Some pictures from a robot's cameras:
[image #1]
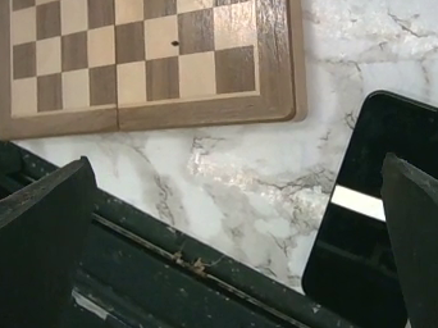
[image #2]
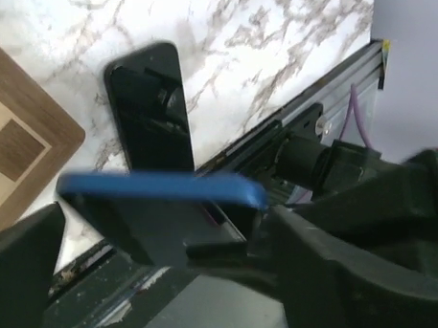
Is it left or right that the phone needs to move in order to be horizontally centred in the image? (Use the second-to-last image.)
Left
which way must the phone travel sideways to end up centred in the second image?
Right
